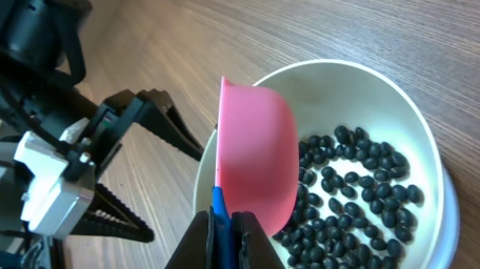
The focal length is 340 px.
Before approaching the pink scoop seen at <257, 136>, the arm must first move 1 centimetre right and 0 centimetres up.
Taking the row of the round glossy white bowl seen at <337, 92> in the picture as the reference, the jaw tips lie below it.
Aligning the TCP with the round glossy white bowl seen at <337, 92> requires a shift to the right.
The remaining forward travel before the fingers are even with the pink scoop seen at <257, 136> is 4 centimetres.
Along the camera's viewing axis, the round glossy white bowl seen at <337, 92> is 25 centimetres out.
